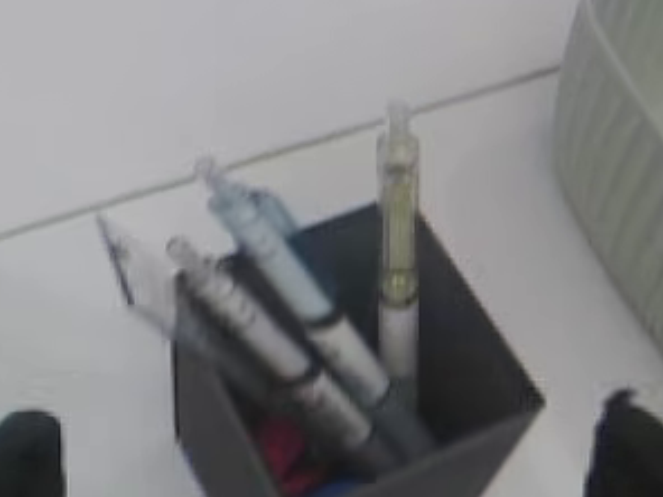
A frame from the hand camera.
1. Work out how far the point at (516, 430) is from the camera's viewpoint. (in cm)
28
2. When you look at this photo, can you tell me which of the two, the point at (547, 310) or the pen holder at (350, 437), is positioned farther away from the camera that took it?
point at (547, 310)
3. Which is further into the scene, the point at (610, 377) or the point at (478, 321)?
point at (610, 377)
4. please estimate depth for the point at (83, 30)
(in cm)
46
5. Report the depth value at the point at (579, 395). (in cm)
40
